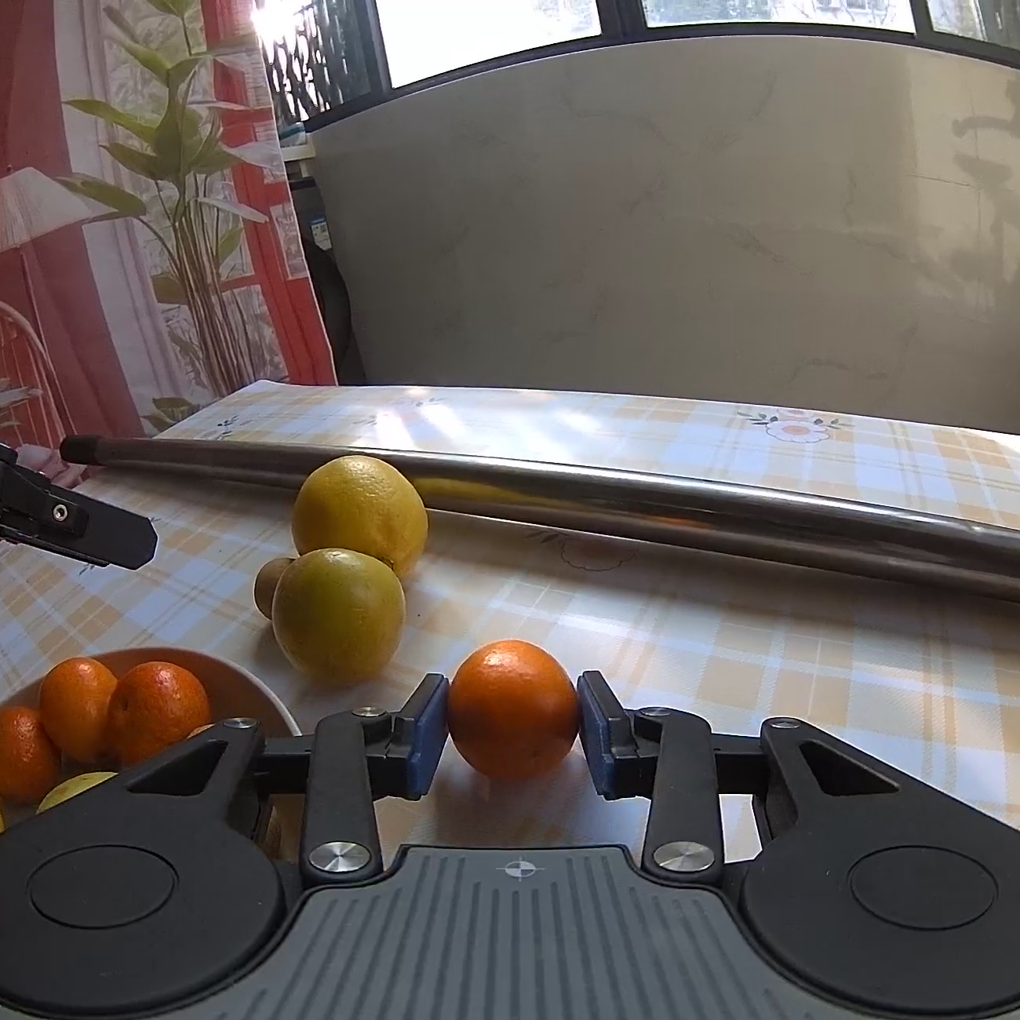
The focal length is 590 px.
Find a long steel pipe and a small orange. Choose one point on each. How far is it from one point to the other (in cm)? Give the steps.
Long steel pipe: at (825, 533), depth ≈ 19.5 cm
Small orange: at (511, 695), depth ≈ 12.6 cm
Difference in the image plane ≈ 12.2 cm
Depth difference = 19.5 - 12.6 = 6.9 cm
Distance = √(difference in the image plane² + depth difference²) = √(12.2² + 6.9²) = 14.0 cm
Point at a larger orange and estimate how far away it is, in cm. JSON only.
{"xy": [75, 692], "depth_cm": 15.9}
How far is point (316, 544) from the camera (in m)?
0.219
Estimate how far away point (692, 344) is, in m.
1.272
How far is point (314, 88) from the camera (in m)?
1.406
